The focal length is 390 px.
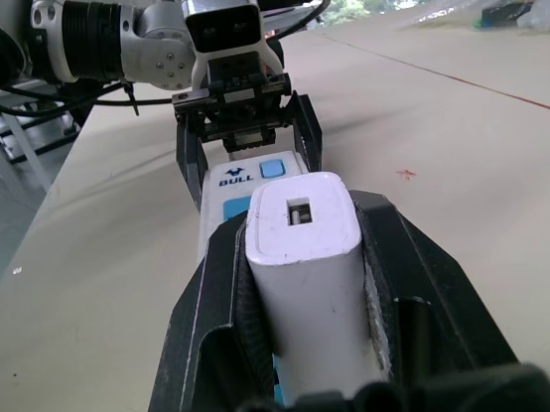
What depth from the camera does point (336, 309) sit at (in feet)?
0.239

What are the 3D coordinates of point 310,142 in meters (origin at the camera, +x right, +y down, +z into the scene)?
(0.020, -0.037, 0.226)

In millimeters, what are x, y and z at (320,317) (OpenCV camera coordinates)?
(8, 21, 73)

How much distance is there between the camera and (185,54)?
289mm

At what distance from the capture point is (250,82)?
23.9 cm

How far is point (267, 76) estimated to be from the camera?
25.2 centimetres

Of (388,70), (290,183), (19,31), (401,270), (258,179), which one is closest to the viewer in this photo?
(401,270)

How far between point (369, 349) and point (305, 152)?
6.20 inches

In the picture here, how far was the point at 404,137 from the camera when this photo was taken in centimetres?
29.2

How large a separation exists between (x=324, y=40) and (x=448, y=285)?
0.648 meters

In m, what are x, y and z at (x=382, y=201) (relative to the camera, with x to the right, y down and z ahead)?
(0.023, -0.001, 0.082)

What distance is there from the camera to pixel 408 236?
70 millimetres

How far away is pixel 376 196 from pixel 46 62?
0.290 m

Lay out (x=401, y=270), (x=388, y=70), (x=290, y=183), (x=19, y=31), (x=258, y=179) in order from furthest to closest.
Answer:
1. (x=388, y=70)
2. (x=19, y=31)
3. (x=258, y=179)
4. (x=290, y=183)
5. (x=401, y=270)

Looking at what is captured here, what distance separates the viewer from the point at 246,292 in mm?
69

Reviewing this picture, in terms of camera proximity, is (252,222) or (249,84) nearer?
(252,222)

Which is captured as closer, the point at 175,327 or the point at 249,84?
the point at 175,327

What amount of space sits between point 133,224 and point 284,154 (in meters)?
0.120

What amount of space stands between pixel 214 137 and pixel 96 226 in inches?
4.17

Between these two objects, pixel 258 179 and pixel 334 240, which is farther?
pixel 258 179

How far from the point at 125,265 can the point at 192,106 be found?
10.3 centimetres

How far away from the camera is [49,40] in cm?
27.1

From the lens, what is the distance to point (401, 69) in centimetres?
42.5
